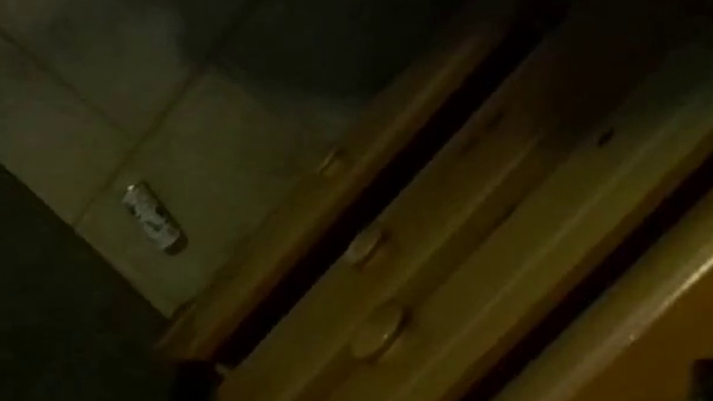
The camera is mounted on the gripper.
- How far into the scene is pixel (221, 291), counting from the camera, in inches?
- Approx. 39.6 inches.
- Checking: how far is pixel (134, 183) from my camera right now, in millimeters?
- Approx. 1195 millimeters.
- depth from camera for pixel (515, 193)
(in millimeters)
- Approx. 578 millimeters.
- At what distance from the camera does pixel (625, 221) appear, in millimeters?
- Approx. 465 millimeters.
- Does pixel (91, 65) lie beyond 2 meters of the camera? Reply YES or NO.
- NO.
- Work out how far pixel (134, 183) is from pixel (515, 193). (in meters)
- Approx. 0.741 meters.
